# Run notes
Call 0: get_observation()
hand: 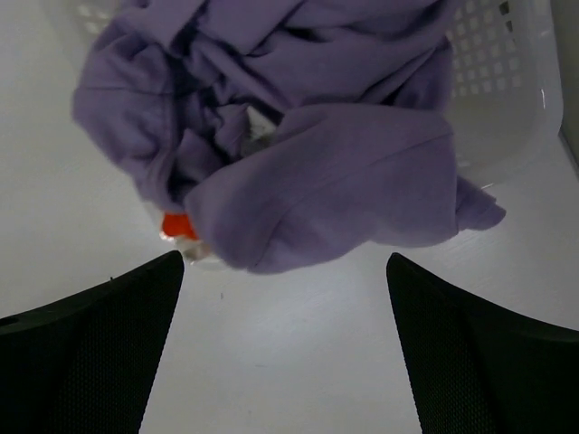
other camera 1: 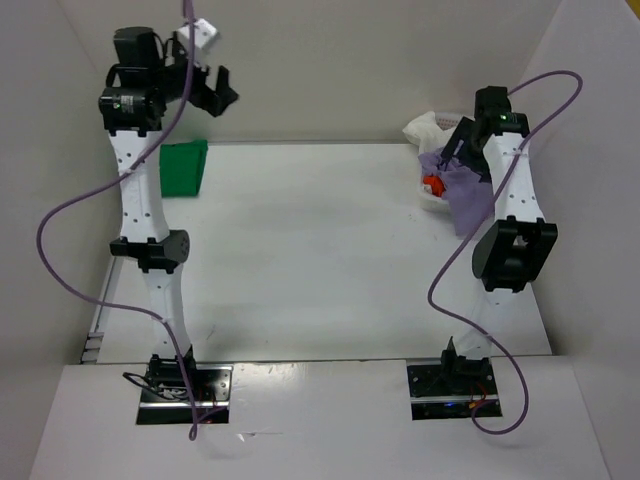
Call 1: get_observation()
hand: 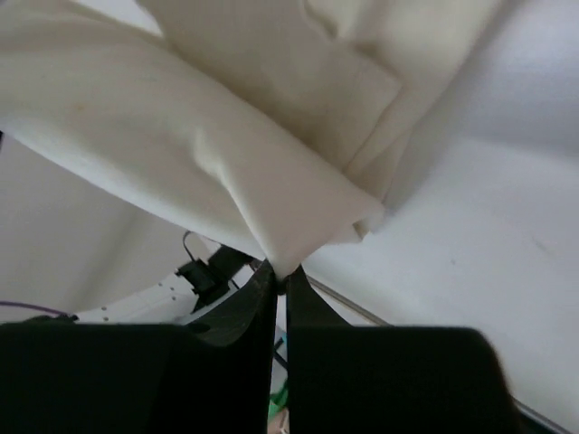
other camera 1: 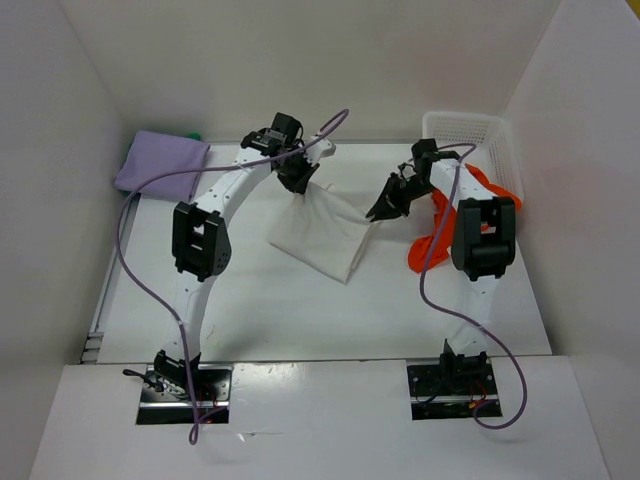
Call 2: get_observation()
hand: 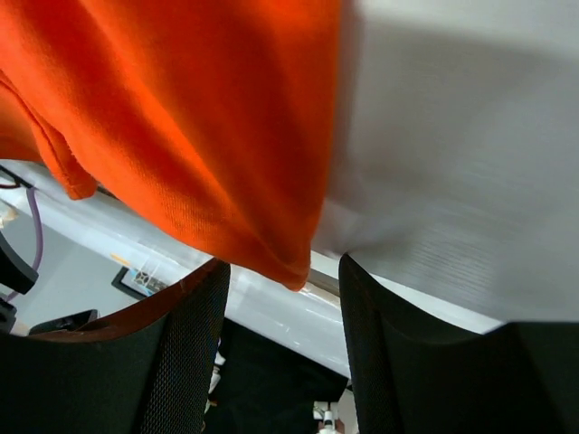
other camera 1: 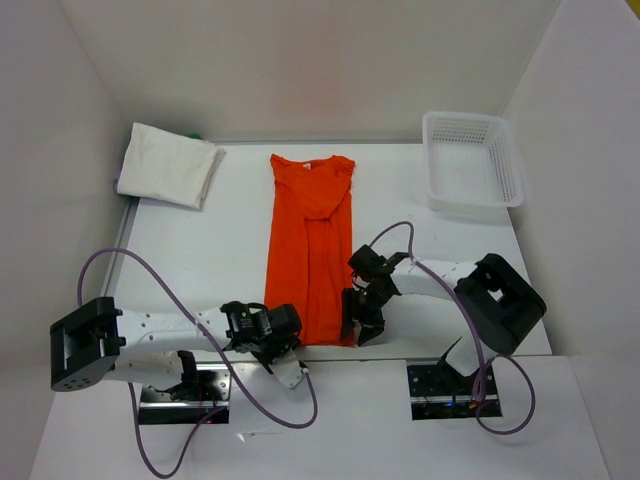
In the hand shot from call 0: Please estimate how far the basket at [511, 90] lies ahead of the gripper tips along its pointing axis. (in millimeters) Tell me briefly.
128mm ahead.
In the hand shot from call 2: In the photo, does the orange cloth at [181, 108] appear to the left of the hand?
yes
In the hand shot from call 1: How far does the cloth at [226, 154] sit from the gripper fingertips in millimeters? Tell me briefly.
Approximately 53mm.
